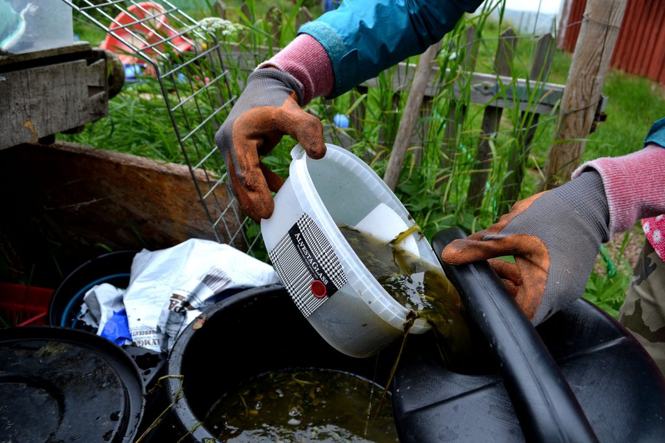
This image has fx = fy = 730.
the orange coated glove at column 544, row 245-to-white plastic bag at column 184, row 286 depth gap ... 336 mm
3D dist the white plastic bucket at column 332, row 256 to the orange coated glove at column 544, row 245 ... 229 mm
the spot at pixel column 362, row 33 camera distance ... 987 mm
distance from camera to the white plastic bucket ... 790 mm
